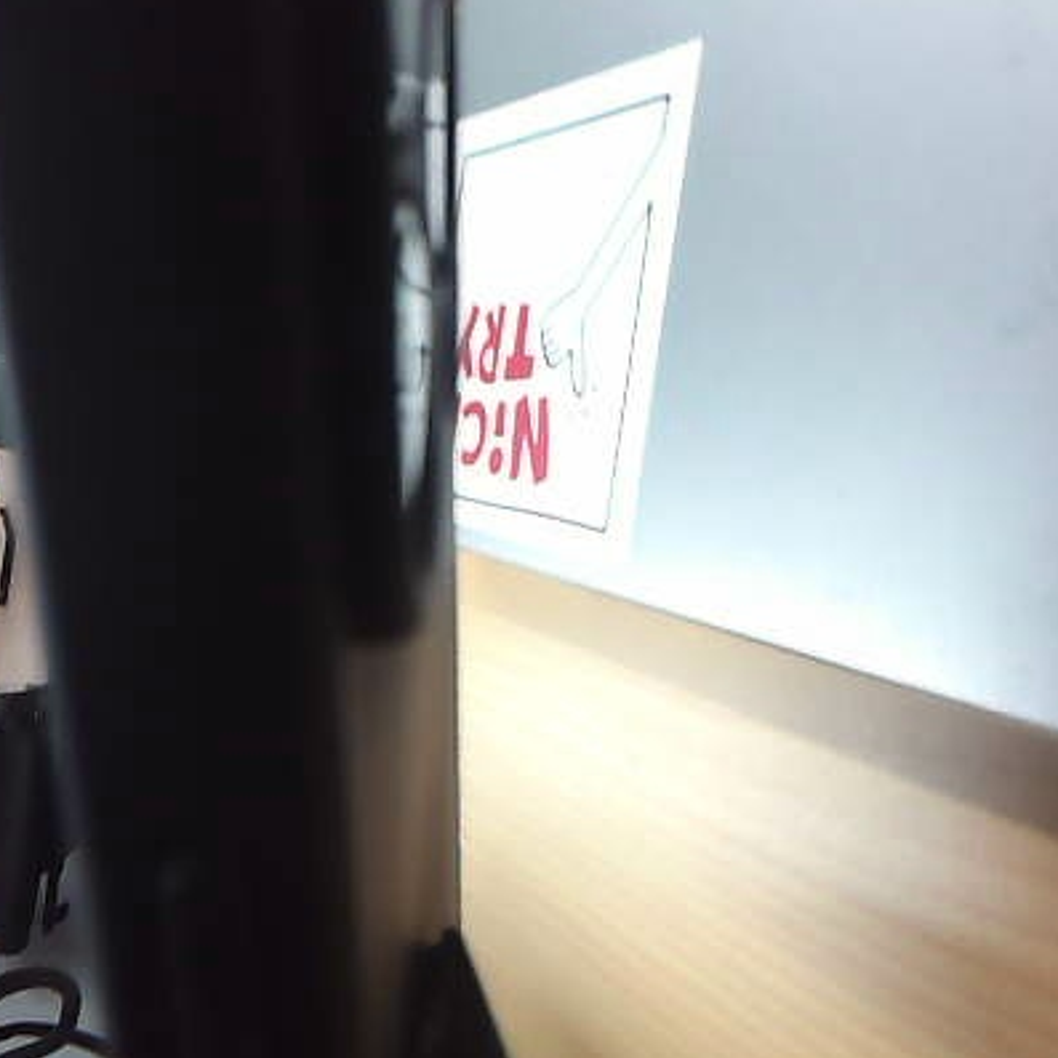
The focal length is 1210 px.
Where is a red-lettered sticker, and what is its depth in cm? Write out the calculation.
Position in the image: (558, 337)
Endpoints: (520, 513), (584, 78)
Apparent size = sqrt((584 - 520)**2 + (513 - 78)**2) = 440 px
Physical size ~ 8.5 cm
Depth = focal length * physical size / apparent size = 1210 * 8.5 / 440 = 23.4 cm
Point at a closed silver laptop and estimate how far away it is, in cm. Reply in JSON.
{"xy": [958, 281], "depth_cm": 15.2}
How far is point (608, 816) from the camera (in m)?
0.24
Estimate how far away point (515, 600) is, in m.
0.28
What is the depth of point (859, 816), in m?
0.18
